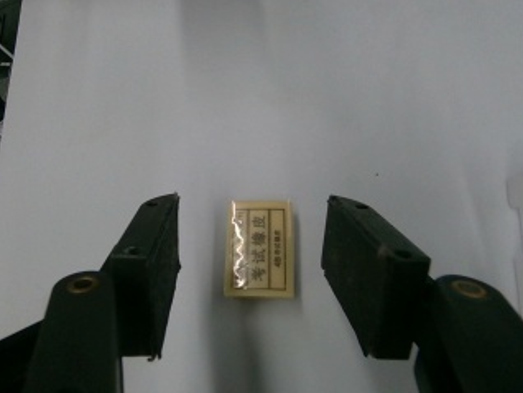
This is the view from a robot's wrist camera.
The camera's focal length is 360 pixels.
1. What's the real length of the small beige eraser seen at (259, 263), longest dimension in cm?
3.2
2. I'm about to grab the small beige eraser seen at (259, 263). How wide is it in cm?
2.2
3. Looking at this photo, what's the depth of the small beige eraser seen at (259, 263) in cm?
11.8
